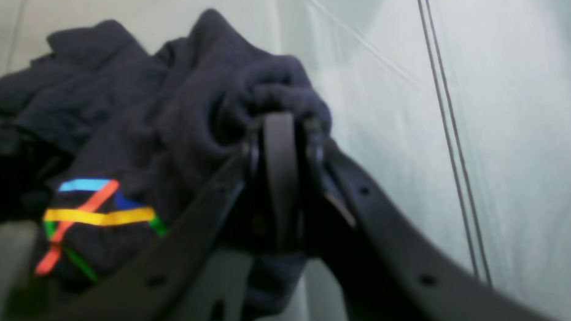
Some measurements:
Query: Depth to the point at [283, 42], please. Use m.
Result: approx. 0.295 m
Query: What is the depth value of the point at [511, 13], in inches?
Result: approx. 11.4 in
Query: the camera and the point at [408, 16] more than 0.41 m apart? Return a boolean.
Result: false
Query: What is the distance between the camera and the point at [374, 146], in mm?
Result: approx. 256 mm
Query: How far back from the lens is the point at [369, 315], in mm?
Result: approx. 70 mm
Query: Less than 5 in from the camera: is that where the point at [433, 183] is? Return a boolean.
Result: false
